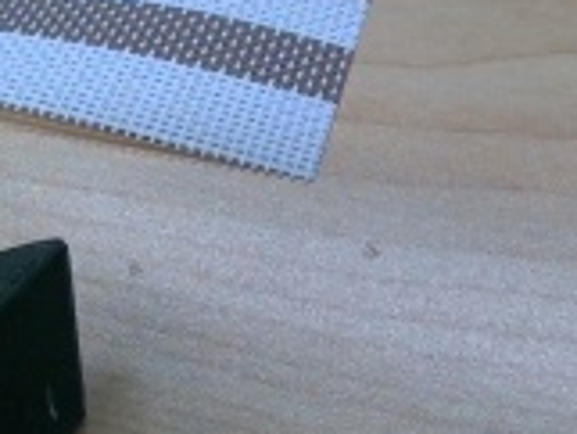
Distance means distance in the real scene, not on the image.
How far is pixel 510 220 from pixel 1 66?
8.5 centimetres

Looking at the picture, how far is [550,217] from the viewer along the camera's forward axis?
112mm

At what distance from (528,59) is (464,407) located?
0.196ft

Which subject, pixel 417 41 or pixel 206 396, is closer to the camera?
pixel 206 396

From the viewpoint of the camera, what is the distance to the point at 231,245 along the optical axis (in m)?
0.112

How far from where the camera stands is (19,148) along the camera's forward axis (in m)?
0.122

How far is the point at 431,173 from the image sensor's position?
0.382 ft

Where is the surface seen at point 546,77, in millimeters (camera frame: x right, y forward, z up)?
(42, 124, 23)

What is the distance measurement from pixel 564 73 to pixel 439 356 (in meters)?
0.053

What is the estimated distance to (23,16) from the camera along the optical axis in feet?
0.443

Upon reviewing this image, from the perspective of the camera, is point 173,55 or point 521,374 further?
point 173,55

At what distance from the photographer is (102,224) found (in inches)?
4.52

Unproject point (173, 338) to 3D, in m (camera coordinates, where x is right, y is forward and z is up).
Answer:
(-0.015, 0.106, -0.016)

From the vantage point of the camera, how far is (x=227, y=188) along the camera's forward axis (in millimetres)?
117

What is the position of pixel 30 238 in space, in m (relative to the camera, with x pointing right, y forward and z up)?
(-0.037, 0.114, -0.003)

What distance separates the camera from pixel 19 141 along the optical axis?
123 millimetres

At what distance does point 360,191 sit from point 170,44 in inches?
1.64

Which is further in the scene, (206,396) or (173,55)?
(173,55)

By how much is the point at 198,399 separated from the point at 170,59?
57 millimetres

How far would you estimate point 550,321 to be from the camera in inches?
4.09

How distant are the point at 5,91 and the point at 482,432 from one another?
89 mm
